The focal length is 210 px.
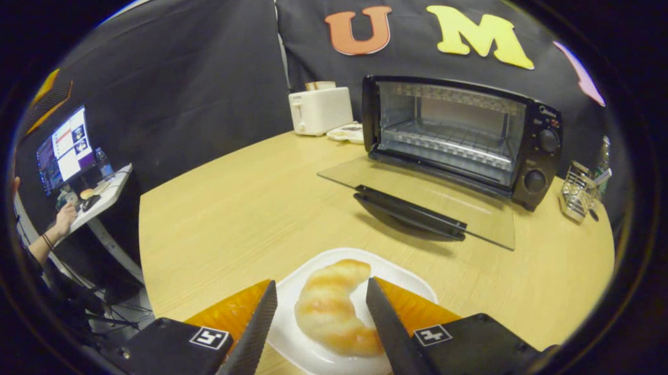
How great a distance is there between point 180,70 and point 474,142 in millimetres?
1202

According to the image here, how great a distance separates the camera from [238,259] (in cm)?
21.2

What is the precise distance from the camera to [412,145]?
429 millimetres

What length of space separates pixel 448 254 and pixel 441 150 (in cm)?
28.9

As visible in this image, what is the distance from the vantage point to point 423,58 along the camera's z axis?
0.539 m

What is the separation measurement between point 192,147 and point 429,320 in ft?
3.571

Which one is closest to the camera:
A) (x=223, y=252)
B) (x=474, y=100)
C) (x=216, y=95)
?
(x=223, y=252)

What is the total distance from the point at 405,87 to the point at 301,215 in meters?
0.340

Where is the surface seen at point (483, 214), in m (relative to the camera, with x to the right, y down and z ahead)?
(0.230, 0.041, 0.257)

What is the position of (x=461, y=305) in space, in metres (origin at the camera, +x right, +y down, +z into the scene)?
(0.124, 0.121, 0.138)

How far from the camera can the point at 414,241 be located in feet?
0.739

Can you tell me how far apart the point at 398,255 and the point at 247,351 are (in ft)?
0.606

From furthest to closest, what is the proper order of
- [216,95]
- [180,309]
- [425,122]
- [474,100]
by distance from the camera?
1. [216,95]
2. [425,122]
3. [474,100]
4. [180,309]

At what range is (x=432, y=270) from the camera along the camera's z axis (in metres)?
0.183

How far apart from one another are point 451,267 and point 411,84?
326 mm

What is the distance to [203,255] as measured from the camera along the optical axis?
0.704 ft

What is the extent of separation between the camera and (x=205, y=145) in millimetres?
839

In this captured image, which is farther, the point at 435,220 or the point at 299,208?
the point at 299,208

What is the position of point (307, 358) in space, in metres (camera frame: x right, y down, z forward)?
(-0.016, 0.141, 0.101)

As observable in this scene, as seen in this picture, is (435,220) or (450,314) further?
(435,220)

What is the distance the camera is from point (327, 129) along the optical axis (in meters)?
0.626

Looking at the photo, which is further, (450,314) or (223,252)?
(223,252)

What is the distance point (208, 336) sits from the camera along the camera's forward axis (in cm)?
5.2
